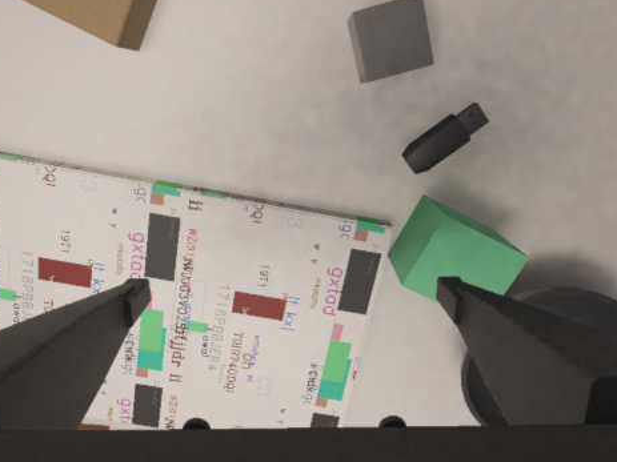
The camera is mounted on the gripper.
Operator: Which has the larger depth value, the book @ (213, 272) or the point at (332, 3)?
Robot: The book @ (213, 272)
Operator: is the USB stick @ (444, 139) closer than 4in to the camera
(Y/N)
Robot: N
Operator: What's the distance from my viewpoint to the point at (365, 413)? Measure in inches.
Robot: 11.2in
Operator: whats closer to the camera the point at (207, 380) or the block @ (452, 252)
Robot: The block @ (452, 252)
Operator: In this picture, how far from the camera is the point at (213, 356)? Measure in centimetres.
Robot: 25.8cm
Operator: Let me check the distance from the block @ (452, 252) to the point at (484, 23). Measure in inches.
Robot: 4.4in
